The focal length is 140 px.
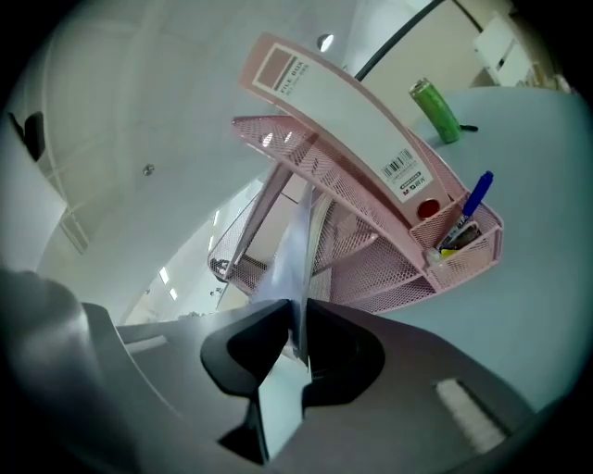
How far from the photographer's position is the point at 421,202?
0.401ft

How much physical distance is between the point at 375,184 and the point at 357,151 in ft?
0.13

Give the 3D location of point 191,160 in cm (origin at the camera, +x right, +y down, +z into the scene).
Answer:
(-257.8, -172.0, 266.3)

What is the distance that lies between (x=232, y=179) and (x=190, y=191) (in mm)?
1355

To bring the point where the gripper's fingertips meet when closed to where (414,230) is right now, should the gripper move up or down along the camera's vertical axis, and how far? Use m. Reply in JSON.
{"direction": "up", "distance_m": 0.054}

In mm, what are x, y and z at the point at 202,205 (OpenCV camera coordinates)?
(-2173, -607, 2778)

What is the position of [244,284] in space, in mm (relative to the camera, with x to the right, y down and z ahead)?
(-305, 299, 730)

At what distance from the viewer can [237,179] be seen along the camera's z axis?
3.88m

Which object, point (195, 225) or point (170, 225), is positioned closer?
point (170, 225)

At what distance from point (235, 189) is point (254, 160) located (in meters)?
1.71

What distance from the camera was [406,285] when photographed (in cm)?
17.8

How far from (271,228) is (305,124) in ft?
2.13

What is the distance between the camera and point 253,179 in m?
4.46

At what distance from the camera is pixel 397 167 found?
0.11m

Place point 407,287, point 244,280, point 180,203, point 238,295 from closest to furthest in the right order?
point 407,287 → point 244,280 → point 238,295 → point 180,203

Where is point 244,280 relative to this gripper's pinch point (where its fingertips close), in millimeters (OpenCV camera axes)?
(-304, 226, 644)

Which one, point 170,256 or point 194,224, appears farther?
point 194,224

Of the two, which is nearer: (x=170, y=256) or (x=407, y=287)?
(x=407, y=287)

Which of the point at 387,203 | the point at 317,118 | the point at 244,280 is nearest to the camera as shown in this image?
the point at 317,118

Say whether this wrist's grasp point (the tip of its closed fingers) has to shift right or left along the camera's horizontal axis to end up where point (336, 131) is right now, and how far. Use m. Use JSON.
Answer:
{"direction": "right", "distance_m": 0.040}

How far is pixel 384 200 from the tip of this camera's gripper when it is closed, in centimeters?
13.9

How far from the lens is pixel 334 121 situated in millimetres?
97

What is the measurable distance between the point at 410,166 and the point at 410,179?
0.044ft

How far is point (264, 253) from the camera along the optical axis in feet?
2.82

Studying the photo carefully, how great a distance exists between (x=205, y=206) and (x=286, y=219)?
3.02 m

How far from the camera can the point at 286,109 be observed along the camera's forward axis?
0.10 meters

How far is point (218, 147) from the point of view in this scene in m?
3.18
